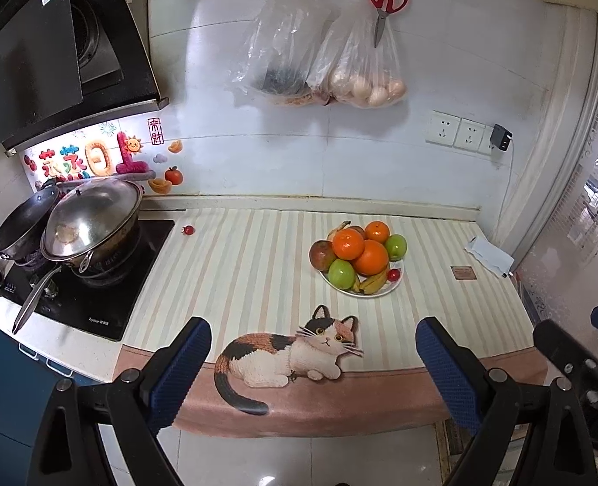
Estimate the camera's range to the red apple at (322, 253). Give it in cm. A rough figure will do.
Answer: It's roughly 55 centimeters from the lens.
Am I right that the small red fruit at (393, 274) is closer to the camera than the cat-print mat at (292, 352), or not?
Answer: No
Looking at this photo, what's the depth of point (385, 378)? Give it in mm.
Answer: 429 millimeters or so.
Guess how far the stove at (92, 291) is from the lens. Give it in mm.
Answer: Close to 532 millimeters.
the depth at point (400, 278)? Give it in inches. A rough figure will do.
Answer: The camera is 22 inches from point (400, 278).
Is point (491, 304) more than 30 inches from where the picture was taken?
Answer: No
